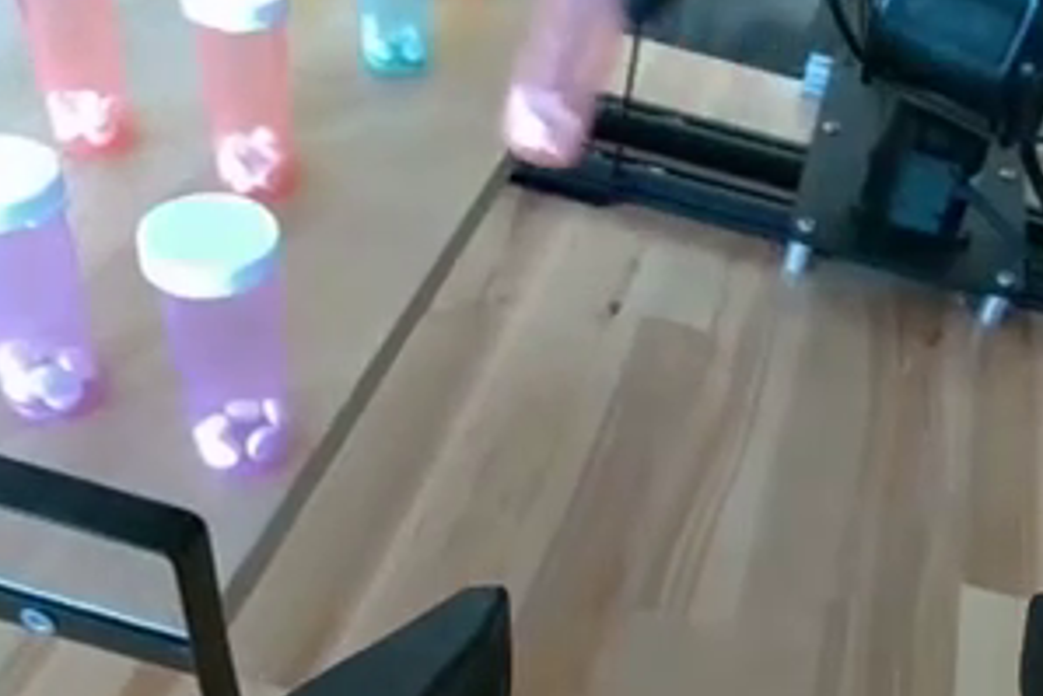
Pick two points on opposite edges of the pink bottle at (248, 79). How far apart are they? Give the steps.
True size ≈ 2.2 cm
Edges: (205, 82), (288, 78)
Size in pixels = √((288 − 205)² + (82 − 78)²) = 83 px
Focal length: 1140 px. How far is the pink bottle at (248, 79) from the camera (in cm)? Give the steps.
Depth = focal length × true size ÷ size in pixels = 1140 × 2.2 ÷ 83 = 30.2 cm
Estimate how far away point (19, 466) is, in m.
0.213
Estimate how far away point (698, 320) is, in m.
0.563
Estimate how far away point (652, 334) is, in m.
0.551
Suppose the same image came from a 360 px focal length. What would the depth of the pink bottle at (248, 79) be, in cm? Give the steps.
Depth = focal length × true size ÷ size in pixels = 360 × 2.2 ÷ 83 = 9.5 cm
